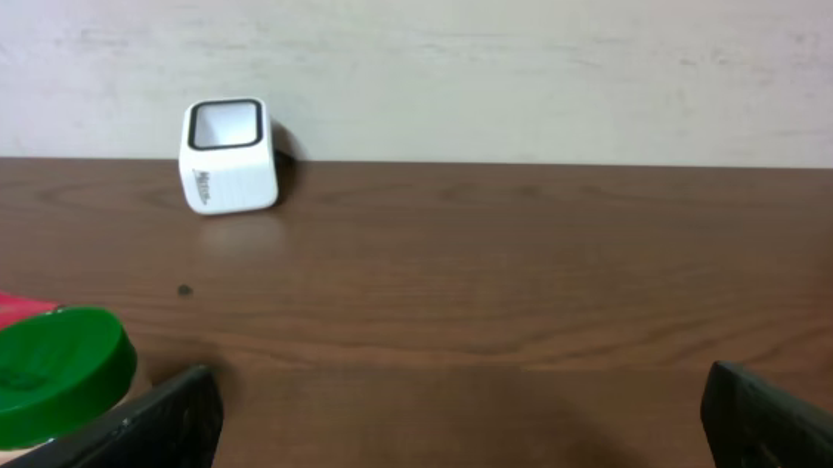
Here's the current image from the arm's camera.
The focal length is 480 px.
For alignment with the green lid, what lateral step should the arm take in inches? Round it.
7 inches to the left
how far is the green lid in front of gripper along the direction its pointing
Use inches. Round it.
Approx. 4 inches
